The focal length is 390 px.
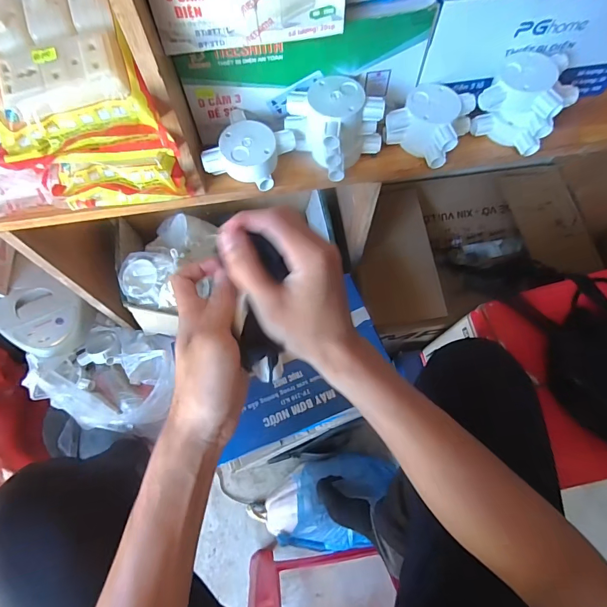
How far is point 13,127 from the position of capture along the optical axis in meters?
0.343

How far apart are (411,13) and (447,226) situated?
0.498 m

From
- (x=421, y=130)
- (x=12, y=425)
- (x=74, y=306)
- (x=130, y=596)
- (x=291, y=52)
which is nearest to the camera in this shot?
(x=130, y=596)

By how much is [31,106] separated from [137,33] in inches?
4.57

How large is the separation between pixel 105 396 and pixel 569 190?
103.9 centimetres

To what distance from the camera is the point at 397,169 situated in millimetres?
504

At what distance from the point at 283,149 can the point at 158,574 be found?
0.424 metres

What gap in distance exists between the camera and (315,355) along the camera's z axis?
30.4 cm

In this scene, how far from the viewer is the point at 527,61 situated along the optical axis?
454mm

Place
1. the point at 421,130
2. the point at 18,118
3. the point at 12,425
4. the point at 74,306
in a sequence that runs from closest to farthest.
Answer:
the point at 18,118
the point at 421,130
the point at 74,306
the point at 12,425

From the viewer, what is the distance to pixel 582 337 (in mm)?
456

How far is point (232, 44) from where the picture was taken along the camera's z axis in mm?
367

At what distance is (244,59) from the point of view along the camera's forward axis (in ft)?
1.344

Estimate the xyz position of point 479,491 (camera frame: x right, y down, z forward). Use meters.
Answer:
(0.134, 0.143, 0.295)

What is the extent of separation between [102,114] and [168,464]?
30.8cm

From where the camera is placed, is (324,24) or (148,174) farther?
(148,174)

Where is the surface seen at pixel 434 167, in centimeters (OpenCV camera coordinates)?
(16.7, -17.3, 49.1)

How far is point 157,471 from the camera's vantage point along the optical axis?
26.8 cm

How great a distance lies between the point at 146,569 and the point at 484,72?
0.614 meters

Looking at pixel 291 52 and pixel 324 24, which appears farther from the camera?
pixel 291 52

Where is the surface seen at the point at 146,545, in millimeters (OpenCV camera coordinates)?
(-105, 162, 259)

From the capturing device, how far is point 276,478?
949 millimetres

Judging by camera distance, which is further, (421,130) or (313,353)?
(421,130)
